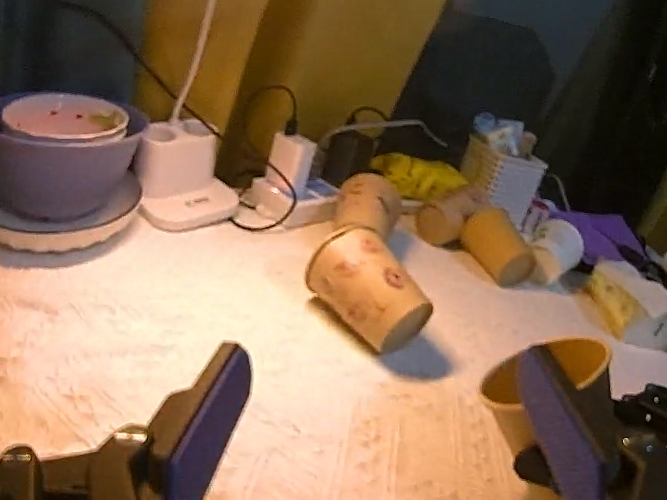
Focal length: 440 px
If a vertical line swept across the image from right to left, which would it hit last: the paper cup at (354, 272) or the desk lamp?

The desk lamp

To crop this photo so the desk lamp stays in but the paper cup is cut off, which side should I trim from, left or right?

Right

